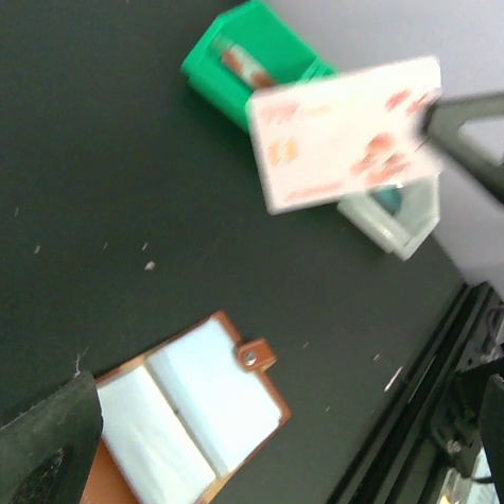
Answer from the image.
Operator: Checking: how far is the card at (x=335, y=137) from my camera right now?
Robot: 19.4 centimeters
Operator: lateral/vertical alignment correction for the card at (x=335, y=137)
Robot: 1.9 centimeters right; 3.8 centimeters up
